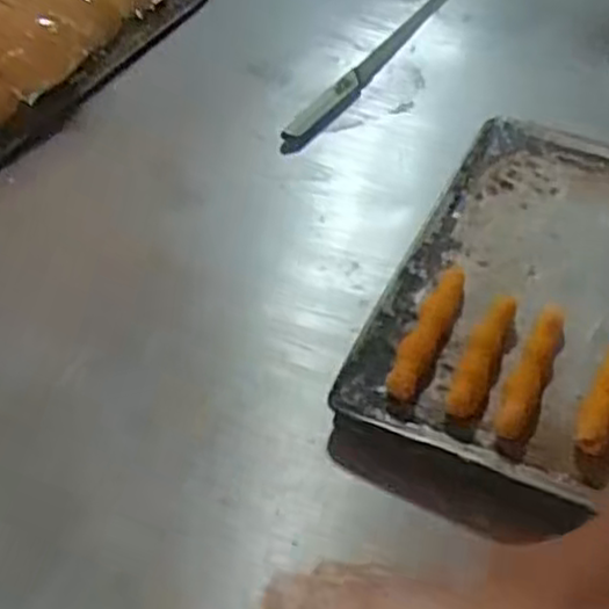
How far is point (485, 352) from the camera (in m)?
0.562
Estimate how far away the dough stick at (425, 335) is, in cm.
58.8
